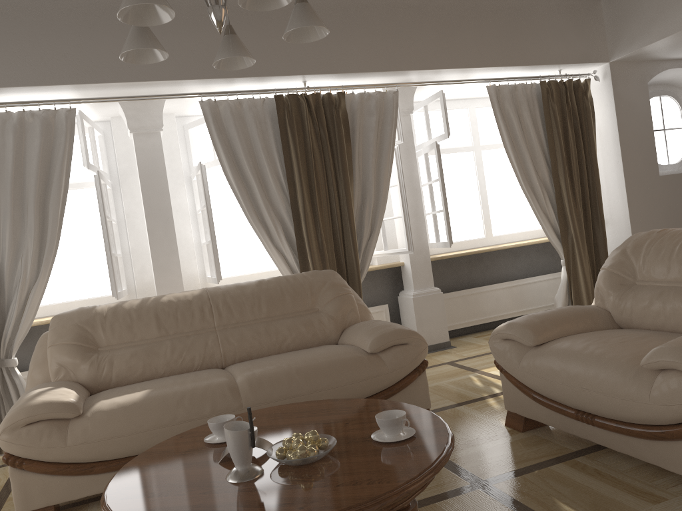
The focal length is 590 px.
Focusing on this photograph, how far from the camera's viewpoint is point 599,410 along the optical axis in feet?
7.71

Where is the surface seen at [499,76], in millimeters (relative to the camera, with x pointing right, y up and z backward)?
(1391, 1573, -5194)

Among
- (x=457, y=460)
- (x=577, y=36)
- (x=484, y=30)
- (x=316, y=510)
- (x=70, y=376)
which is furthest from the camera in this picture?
(x=577, y=36)

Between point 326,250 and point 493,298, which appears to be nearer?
point 326,250

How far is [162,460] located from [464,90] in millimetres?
4518

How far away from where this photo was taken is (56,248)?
154 inches

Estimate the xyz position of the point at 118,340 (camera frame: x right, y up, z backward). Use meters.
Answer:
(-1.24, -0.47, -3.28)

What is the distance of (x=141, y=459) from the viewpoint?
2.12 meters

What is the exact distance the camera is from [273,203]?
4.41 metres

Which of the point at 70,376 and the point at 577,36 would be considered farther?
the point at 577,36

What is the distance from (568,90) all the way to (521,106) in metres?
0.49

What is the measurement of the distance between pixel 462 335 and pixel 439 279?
0.59 meters

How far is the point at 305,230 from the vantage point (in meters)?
4.30

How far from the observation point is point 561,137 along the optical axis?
17.0 feet

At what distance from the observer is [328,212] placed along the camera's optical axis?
4.48 metres

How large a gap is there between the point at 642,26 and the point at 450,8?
5.32 feet

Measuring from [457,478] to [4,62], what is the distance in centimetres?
354

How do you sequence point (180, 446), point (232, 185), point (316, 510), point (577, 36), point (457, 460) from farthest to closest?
point (577, 36), point (232, 185), point (457, 460), point (180, 446), point (316, 510)

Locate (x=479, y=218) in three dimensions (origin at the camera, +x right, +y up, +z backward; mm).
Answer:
(1404, 375, -5999)

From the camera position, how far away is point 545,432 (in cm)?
288

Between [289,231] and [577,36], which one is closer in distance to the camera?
[289,231]

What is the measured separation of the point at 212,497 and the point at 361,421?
2.21 feet

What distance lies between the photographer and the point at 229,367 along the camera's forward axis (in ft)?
10.8
